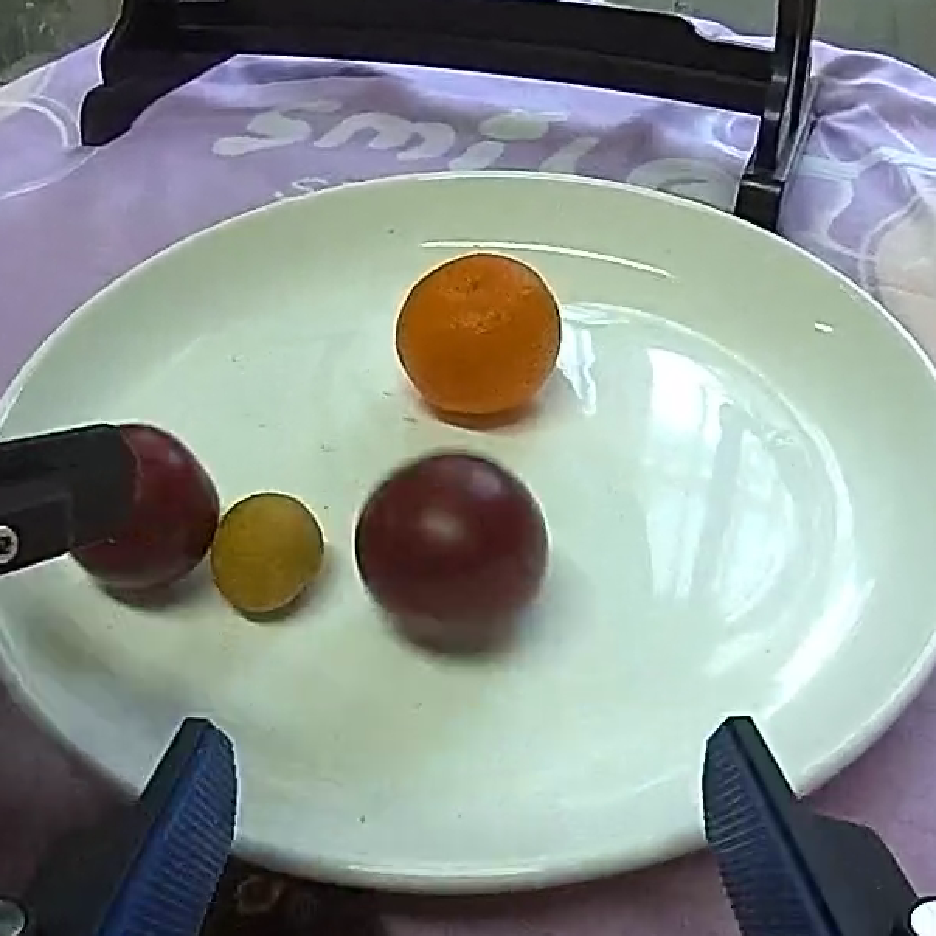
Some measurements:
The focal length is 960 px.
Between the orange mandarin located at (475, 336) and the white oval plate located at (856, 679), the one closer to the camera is the white oval plate.
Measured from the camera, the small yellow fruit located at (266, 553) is 213 millimeters away.
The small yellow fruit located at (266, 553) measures 26 millimeters across.
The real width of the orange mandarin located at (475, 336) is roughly 46 millimeters.
